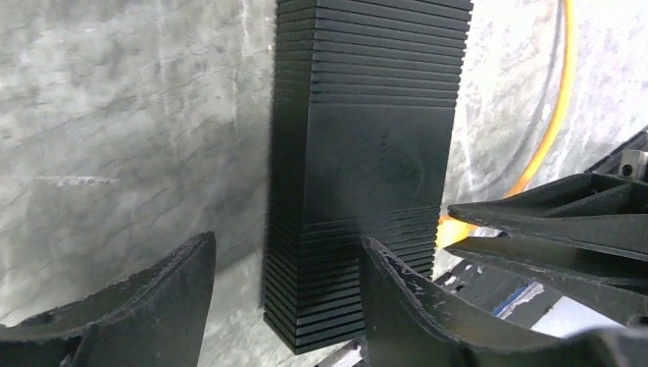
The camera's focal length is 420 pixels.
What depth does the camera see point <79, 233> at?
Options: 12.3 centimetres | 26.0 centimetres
12.3 centimetres
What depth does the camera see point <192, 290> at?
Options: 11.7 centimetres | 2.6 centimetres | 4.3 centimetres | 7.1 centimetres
11.7 centimetres
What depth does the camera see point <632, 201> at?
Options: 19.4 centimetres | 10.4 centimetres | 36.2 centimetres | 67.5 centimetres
19.4 centimetres
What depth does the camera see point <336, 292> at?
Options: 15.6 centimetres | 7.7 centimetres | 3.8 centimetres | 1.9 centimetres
15.6 centimetres
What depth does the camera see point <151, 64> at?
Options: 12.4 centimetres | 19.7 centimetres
12.4 centimetres
